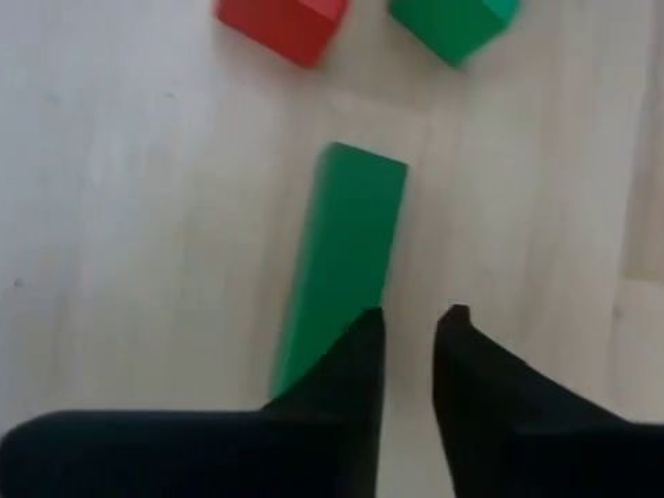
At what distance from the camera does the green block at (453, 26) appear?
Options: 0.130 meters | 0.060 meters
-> 0.130 meters
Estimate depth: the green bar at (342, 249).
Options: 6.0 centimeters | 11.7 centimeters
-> 11.7 centimeters
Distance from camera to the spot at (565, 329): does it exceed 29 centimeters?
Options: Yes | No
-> No
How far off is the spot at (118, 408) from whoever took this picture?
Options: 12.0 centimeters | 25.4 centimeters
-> 12.0 centimeters
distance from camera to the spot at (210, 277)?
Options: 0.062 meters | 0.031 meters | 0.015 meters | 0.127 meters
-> 0.127 meters
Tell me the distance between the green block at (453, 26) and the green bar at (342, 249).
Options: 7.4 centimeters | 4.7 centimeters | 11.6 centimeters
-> 7.4 centimeters
